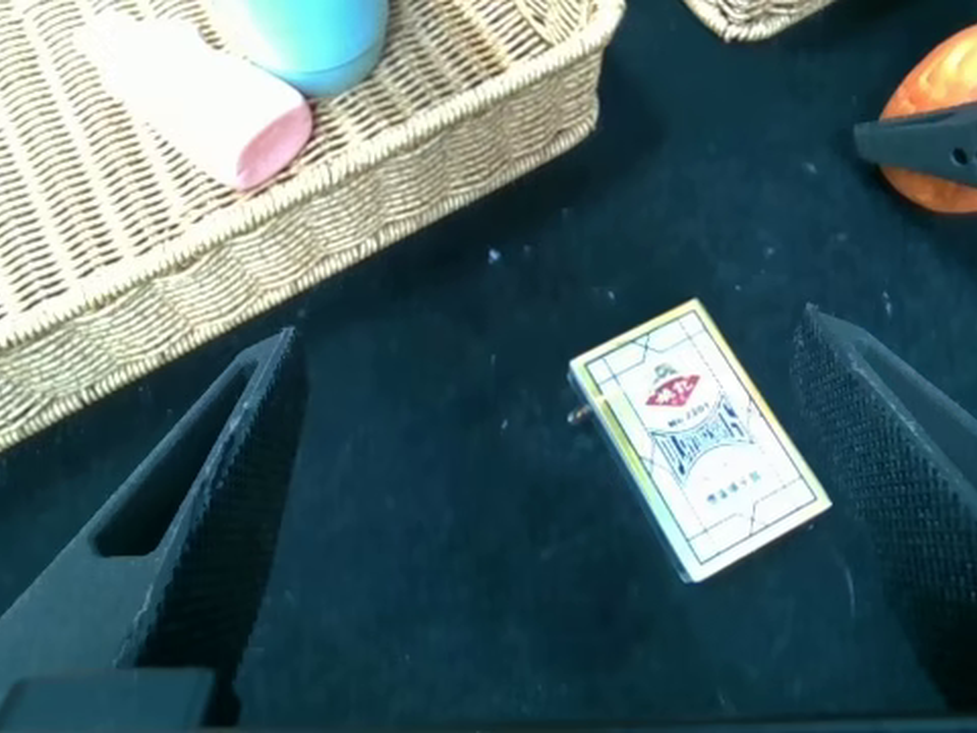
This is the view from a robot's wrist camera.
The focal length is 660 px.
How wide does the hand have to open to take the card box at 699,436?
approx. 2.4 inches
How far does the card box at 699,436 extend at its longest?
approx. 3.8 inches
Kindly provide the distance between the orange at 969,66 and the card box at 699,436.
approx. 7.1 inches
